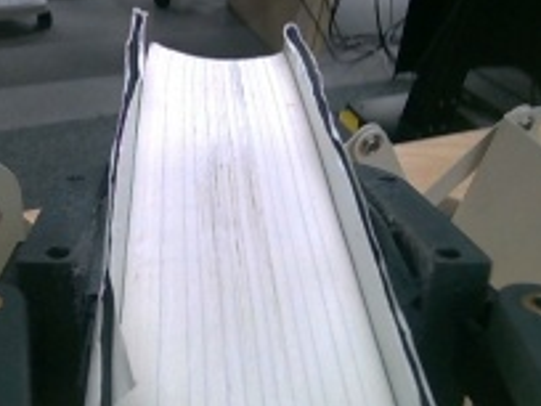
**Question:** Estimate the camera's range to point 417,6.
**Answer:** 1.48 meters.

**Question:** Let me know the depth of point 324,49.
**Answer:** 1.91 meters.

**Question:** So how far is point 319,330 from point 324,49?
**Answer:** 1.91 meters.

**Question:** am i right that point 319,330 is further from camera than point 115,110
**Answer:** No.

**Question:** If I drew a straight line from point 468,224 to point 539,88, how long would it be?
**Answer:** 1.44 meters.

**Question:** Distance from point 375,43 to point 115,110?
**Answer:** 0.92 meters.

